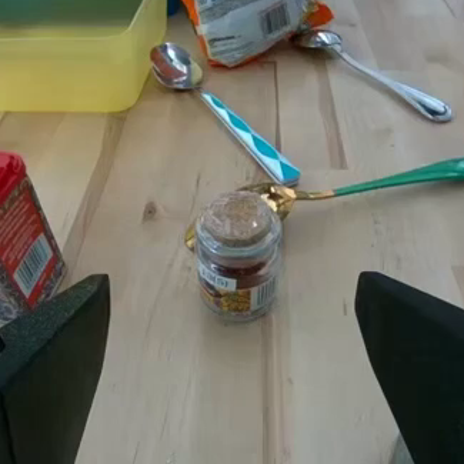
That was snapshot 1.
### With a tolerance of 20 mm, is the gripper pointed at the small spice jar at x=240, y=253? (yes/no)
No.

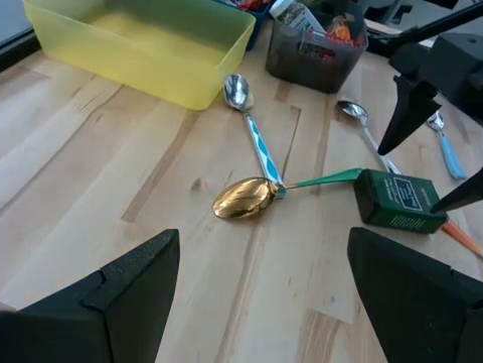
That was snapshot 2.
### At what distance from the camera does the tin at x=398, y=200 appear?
335 mm.

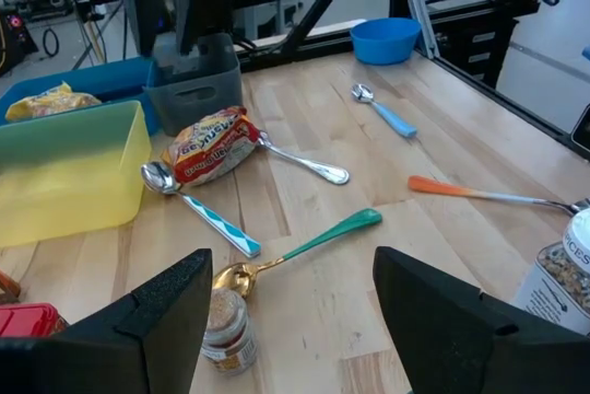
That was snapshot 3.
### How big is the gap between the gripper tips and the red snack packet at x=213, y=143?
307 mm.

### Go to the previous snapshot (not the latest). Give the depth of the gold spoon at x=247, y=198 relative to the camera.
319 mm.

